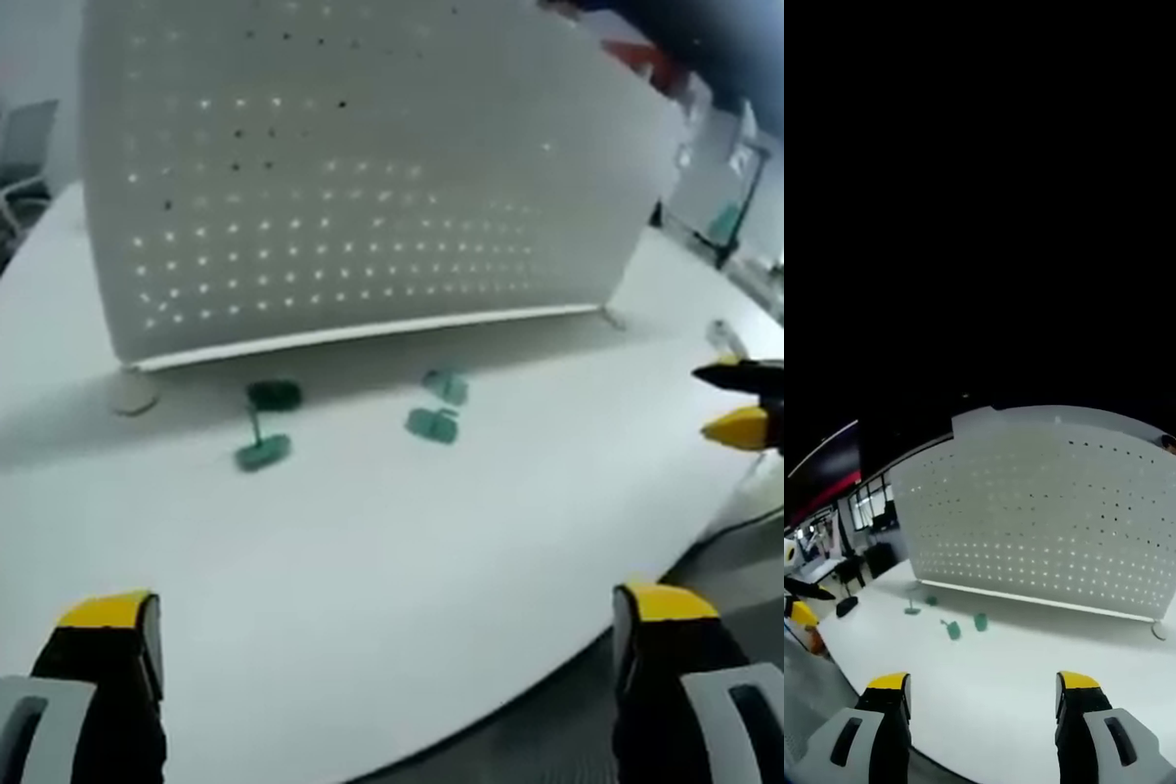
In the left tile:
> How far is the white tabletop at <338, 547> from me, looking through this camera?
10.3 inches
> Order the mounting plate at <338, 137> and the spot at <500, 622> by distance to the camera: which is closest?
the spot at <500, 622>
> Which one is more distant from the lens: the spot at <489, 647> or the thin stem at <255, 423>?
the thin stem at <255, 423>
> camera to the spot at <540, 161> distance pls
14.8 inches
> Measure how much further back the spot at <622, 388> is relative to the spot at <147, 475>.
8.4 inches
